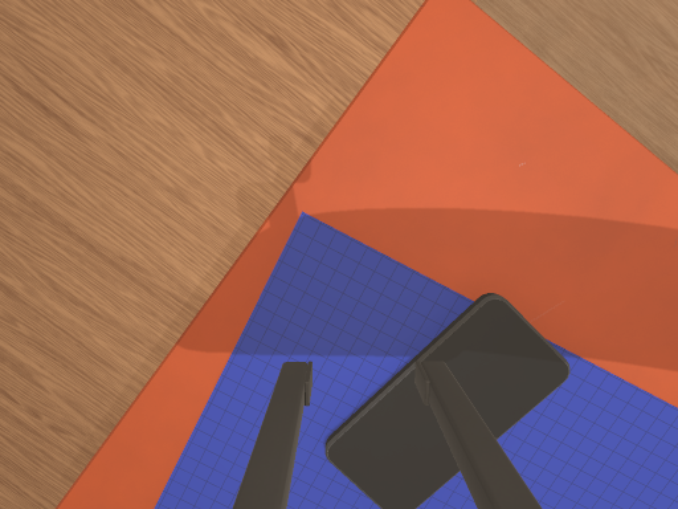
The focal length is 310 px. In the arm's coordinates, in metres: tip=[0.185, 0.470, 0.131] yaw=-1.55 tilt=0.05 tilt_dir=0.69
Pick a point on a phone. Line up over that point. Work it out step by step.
Phone: at (408, 432)
Spot straight below the gripper: (358, 320)
Offset right in the image ≈ 0.031 m
Offset up in the image ≈ -0.067 m
Image right, in the arm's axes = (cos(yaw), sin(yaw)) = (cos(-1.55), sin(-1.55)) = (0.021, -1.000)
Image up, in the arm's axes = (-sin(yaw), cos(yaw)) = (1.000, 0.021)
Move = offset right · image right + offset up · image up = 0.031 · (0.021, -1.000) + (-0.067) · (1.000, 0.021) = (-0.066, -0.032) m
New position = tip + move = (0.185, 0.470) + (-0.066, -0.032) = (0.119, 0.438) m
Distance to move = √((-0.066)² + (-0.032)²) = 0.073 m
Lined up before moving (within 0.02 m)? 0.073 ≥ 0.02, so no
